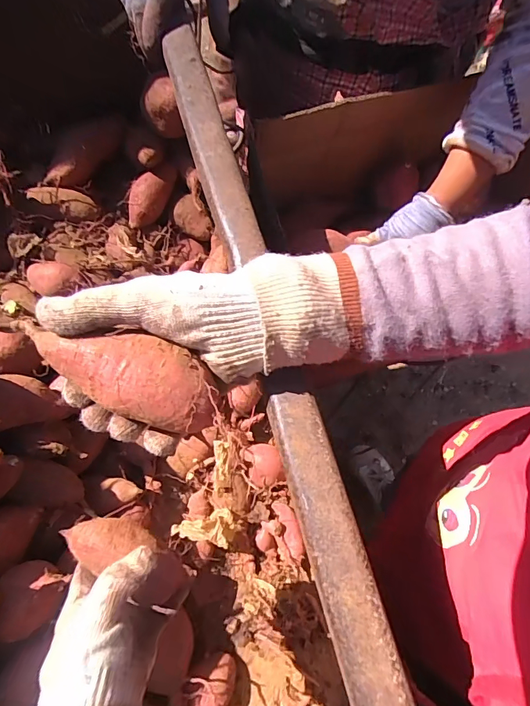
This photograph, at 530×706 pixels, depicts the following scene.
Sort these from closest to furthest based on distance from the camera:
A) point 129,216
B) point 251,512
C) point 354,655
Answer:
1. point 354,655
2. point 251,512
3. point 129,216

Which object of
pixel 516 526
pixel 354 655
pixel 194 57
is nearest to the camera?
pixel 354 655

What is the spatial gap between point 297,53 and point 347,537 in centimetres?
56.0

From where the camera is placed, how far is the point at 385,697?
22.4cm

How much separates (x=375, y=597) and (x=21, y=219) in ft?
1.930

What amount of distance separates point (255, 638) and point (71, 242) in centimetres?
57.2

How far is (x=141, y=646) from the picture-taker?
31.3cm

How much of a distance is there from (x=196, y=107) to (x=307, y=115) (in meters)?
0.188

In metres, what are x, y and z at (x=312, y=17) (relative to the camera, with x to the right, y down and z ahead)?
(0.053, -0.377, 0.471)

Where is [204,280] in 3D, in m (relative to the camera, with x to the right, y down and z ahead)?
(-0.035, -0.042, 0.242)

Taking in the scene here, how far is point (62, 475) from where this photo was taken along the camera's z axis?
46.1 cm

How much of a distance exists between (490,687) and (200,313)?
0.870 ft

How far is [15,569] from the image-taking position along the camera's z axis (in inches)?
15.21

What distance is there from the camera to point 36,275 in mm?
515

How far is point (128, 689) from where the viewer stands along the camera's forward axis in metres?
0.270

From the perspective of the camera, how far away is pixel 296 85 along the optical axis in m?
0.572

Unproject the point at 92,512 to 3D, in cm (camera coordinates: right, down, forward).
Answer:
(-18.8, 17.5, 45.7)

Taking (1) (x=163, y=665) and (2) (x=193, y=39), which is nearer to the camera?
(2) (x=193, y=39)

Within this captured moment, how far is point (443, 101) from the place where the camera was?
52.9 cm

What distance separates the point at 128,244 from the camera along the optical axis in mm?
566

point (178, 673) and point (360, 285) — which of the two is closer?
point (360, 285)

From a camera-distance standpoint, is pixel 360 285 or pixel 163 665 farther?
pixel 163 665

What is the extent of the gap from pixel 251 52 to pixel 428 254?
0.489m
